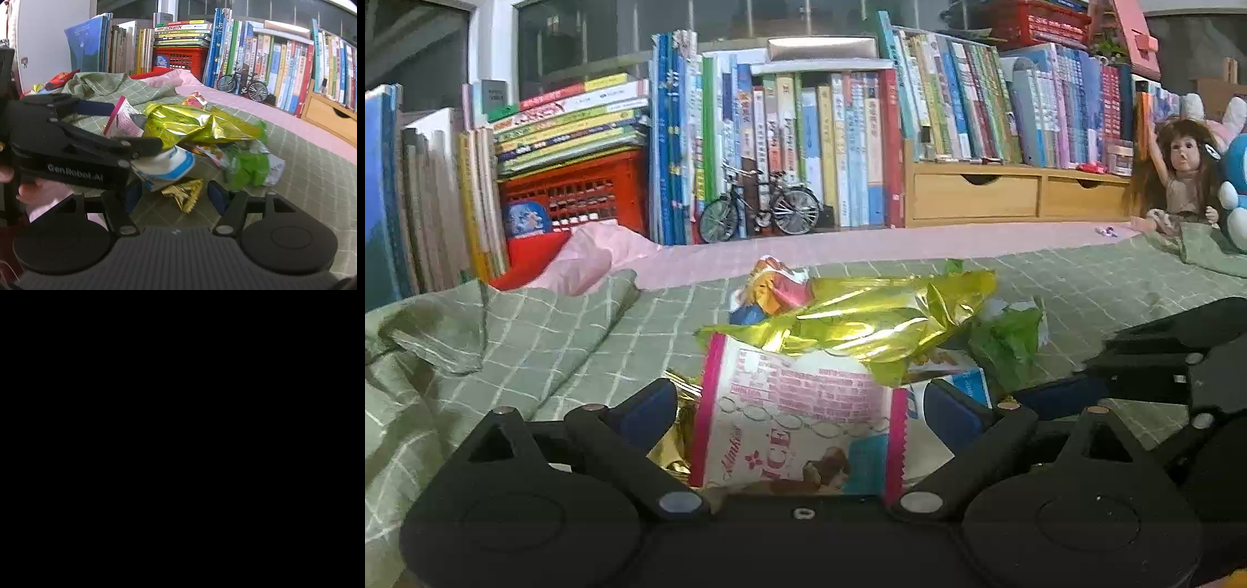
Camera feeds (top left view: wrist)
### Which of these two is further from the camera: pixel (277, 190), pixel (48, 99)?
pixel (277, 190)

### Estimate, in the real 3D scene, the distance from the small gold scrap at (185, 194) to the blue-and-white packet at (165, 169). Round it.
3 cm

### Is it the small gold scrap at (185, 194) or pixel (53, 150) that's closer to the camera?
pixel (53, 150)

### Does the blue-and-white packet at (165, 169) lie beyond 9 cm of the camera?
yes

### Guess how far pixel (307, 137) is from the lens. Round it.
29 cm

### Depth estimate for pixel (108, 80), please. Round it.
38 cm

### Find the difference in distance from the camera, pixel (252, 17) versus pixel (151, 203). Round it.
40 cm

